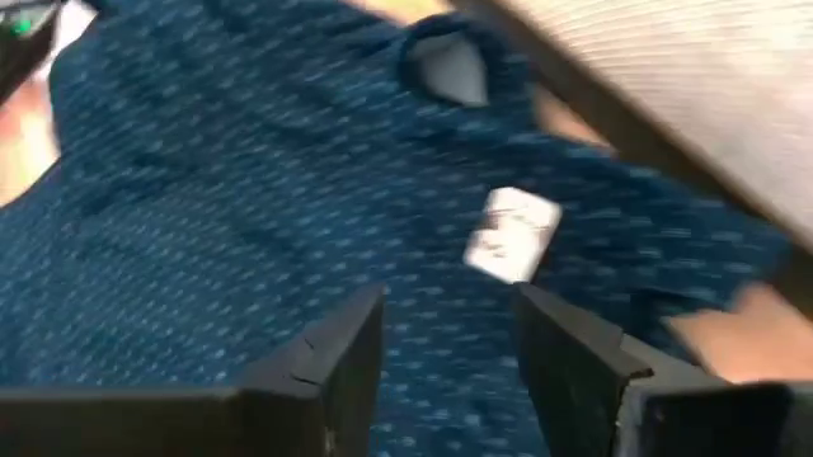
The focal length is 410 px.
Prompt: What width must the gripper clear to close on the white tag seen at (510, 241)? I need it in centimetres.
Response: The real-world width of the white tag seen at (510, 241) is close to 3.9 cm.

Prompt: How far is the white tag seen at (510, 241) located from the dark navy garment seen at (269, 179)? I need it in centimetres.
Response: The white tag seen at (510, 241) and the dark navy garment seen at (269, 179) sit about 18.3 cm from each other.

Prompt: which one is more distant the dark navy garment or the white tag seen at (510, 241)
Response: Between the dark navy garment and the white tag seen at (510, 241), the one lying at greater depth is the dark navy garment.

